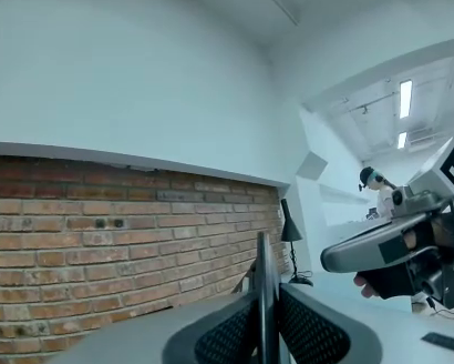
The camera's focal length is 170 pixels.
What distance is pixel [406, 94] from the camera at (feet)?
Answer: From the viewpoint of this photo, pixel [406, 94] is 5.7 ft away.
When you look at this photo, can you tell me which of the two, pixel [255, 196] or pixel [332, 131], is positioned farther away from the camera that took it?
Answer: Of the two, pixel [255, 196] and pixel [332, 131], the farther is pixel [332, 131].
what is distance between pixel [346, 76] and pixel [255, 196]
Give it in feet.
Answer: Between pixel [346, 76] and pixel [255, 196], the distance is 3.9 ft.
